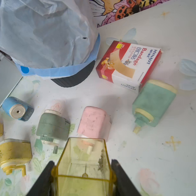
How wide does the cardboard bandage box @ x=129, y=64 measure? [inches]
about 5.2 inches

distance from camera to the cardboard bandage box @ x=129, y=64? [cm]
about 28.0 centimeters

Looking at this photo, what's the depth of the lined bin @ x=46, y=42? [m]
about 0.218 meters

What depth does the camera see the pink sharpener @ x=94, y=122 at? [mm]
about 227 millimeters

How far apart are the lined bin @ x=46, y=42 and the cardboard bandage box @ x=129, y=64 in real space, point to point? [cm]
about 20.1 centimeters

